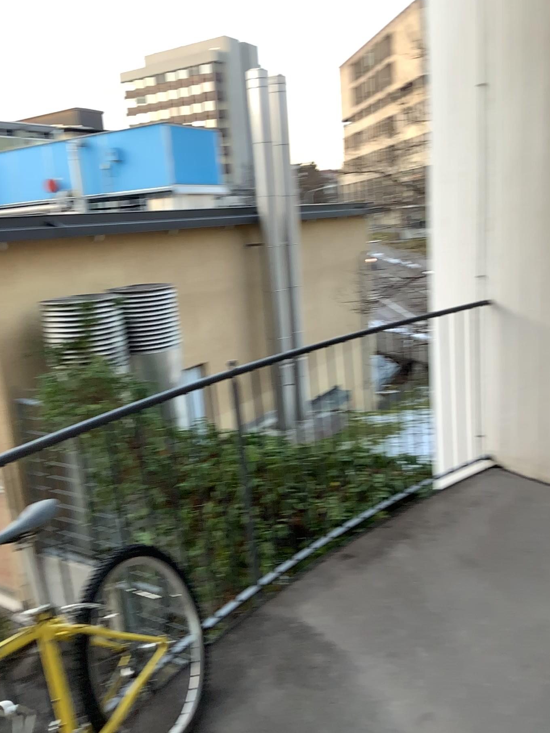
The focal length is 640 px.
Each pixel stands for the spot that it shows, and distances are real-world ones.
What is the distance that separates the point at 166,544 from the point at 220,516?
0.33 metres

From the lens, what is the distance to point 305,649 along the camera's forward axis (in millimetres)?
2424

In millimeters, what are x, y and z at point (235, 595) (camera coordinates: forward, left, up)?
(2667, 161, -943)

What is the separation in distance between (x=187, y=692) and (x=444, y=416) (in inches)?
104

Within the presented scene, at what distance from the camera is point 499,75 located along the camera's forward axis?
3438 millimetres

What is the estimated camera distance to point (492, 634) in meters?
2.43

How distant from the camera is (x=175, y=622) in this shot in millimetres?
2214

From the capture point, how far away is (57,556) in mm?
1882

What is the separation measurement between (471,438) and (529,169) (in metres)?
1.70

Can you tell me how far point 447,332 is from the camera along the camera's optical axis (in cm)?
420

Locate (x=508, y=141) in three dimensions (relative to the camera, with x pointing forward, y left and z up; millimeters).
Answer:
(3459, -1270, 1224)

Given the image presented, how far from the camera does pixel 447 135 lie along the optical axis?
390cm

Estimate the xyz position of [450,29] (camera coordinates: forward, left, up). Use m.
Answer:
(3.80, -1.06, 2.02)

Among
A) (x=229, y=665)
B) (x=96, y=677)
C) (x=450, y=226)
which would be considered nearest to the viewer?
(x=96, y=677)

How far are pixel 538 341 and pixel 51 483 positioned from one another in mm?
2703

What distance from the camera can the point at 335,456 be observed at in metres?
3.16

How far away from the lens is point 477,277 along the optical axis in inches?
151

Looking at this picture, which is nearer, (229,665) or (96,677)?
(96,677)

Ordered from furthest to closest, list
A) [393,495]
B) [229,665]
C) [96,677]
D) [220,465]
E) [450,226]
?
[450,226], [393,495], [220,465], [229,665], [96,677]

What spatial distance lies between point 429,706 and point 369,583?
72 centimetres

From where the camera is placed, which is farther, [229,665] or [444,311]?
[444,311]

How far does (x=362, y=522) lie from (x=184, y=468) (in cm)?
123

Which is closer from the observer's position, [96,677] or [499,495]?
[96,677]
